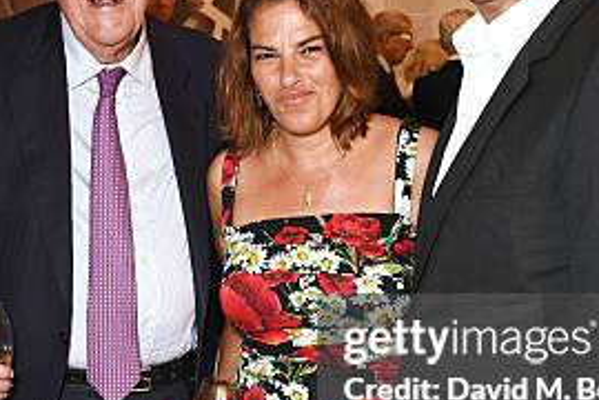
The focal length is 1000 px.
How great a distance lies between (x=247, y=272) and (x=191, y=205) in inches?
10.3

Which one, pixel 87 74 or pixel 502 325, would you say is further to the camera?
pixel 87 74

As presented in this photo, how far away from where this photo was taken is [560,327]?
136cm

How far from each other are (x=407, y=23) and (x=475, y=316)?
4227mm

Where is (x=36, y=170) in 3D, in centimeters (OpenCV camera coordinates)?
(-53, -6, 198)

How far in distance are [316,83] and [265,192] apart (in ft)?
0.78

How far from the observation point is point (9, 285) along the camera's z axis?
1.96 meters

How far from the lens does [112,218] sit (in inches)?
78.5

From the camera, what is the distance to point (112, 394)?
195 cm

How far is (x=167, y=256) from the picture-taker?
205 centimetres

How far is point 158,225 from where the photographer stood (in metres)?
2.06

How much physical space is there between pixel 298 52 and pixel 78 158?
505 millimetres

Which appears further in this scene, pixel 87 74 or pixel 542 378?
pixel 87 74

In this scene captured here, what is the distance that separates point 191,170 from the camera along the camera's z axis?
213cm

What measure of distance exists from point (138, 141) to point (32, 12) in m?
0.39

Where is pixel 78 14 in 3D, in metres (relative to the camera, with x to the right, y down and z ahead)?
(-0.45, -0.38, 2.03)

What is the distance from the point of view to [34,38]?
210 centimetres

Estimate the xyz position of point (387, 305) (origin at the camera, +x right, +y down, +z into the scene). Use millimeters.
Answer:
(158, 193, 1868)

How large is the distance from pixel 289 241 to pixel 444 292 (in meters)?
0.50

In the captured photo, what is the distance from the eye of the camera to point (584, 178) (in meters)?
1.30

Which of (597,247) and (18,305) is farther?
(18,305)
